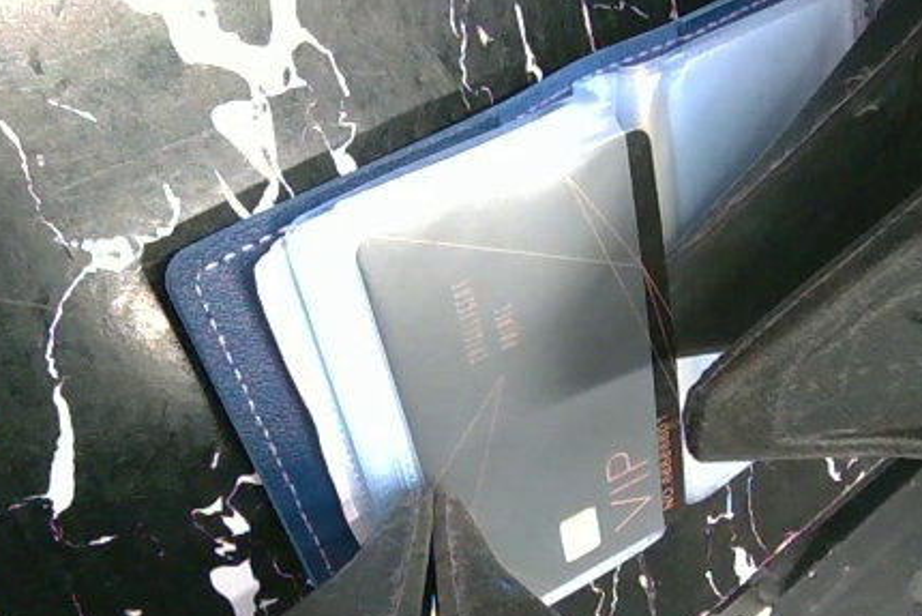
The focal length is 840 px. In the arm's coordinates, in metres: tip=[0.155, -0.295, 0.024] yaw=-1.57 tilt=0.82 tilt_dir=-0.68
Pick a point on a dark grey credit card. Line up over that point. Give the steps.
Dark grey credit card: pixel (522, 310)
Spot straight below the gripper: (397, 496)
Gap right in the image: about 0.014 m
Gap up in the image: about 0.037 m
Image right, in the arm's axes = (cos(yaw), sin(yaw)) = (cos(-1.57), sin(-1.57)) = (0.001, -1.000)
Image up, in the arm's axes = (-sin(yaw), cos(yaw)) = (1.000, 0.001)
Move = gap right * image right + gap up * image up = 0.014 * (0.001, -1.000) + 0.037 * (1.000, 0.001) = (0.037, -0.014) m
Target = tip + move = (0.155, -0.295) + (0.037, -0.014) = (0.192, -0.309) m
Distance to move = sqrt(0.037^2 + (-0.014)^2) = 0.040 m
Lined up before moving (within 0.02 m)? 0.040 >= 0.02, so no
